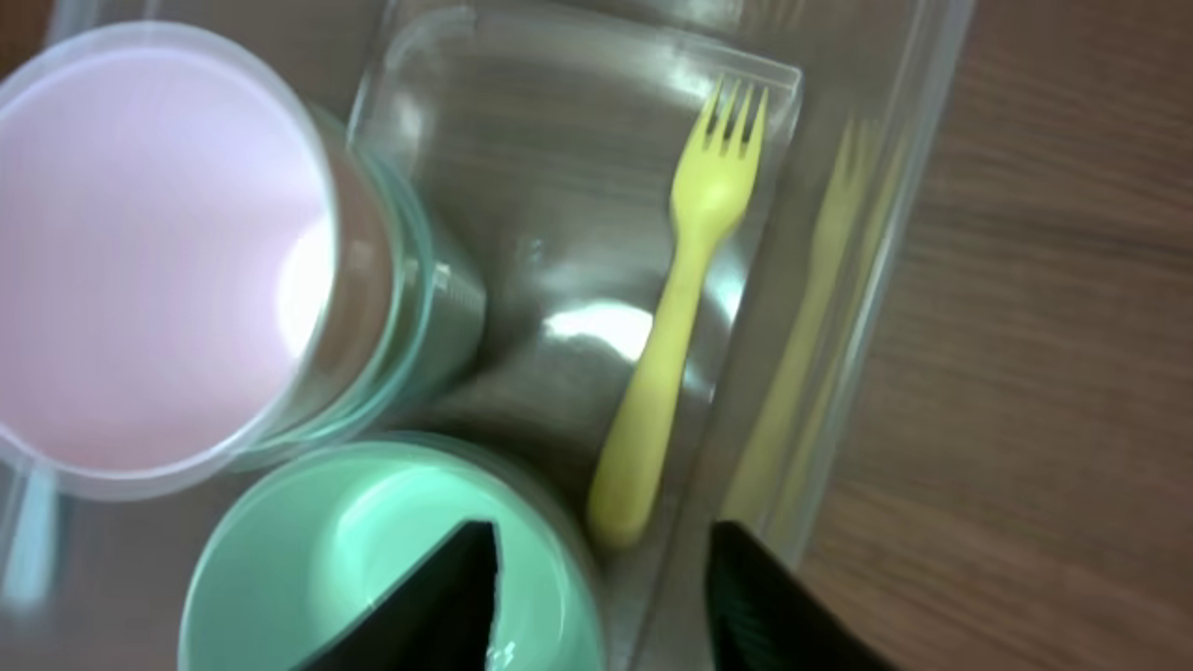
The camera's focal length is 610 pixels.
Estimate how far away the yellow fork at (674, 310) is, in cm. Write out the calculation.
True size ~ 16.3 cm
Opposite edges: (605, 544), (737, 101)
Apparent size = sqrt((737 - 605)**2 + (544 - 101)**2) = 462 px
Distance from the camera = focal length * true size / apparent size = 610 * 16.3 / 462 = 21.5 cm
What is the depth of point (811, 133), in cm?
21.1
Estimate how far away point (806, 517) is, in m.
0.212
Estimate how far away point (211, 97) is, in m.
0.104
